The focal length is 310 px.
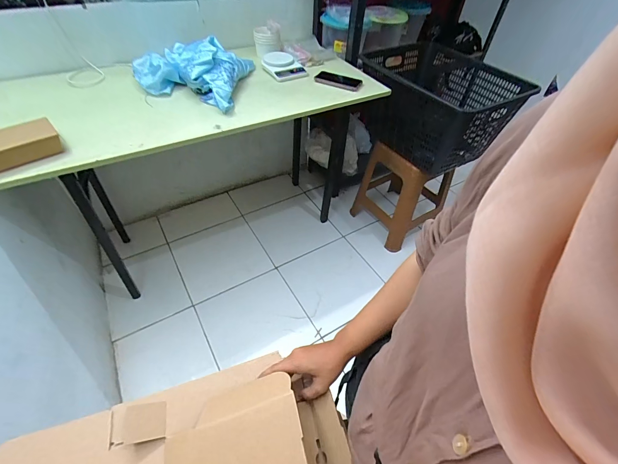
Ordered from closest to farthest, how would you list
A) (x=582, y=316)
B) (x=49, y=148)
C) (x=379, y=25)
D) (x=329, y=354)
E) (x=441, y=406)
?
(x=582, y=316) < (x=441, y=406) < (x=329, y=354) < (x=49, y=148) < (x=379, y=25)

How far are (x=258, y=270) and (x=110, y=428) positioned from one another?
43.00 inches

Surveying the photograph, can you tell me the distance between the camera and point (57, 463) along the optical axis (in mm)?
413

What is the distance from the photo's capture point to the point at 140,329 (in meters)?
1.305

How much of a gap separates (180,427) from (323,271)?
1.155m

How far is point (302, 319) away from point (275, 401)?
3.138 feet

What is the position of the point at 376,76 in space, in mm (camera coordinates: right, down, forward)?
(273, -628, 1242)

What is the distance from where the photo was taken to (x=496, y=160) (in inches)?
9.36

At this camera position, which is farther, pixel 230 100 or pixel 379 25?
pixel 379 25

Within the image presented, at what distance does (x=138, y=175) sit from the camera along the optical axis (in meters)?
1.500

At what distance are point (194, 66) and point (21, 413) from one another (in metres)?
0.975

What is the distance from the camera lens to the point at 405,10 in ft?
4.910

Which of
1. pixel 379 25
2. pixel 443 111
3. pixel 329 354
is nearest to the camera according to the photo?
pixel 329 354

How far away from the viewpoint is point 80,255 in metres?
1.262

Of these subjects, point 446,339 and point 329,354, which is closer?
point 446,339

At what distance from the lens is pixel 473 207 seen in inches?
10.19

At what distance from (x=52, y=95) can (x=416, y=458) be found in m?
1.375

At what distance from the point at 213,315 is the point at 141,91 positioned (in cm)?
90.6

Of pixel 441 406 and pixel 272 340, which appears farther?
pixel 272 340

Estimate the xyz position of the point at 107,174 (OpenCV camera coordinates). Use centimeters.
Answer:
(-89.9, -25.7, 137.3)

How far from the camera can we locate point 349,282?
153.8cm

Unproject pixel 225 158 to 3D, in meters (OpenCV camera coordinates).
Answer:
(-0.461, -0.404, 1.695)

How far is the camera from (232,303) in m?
1.403
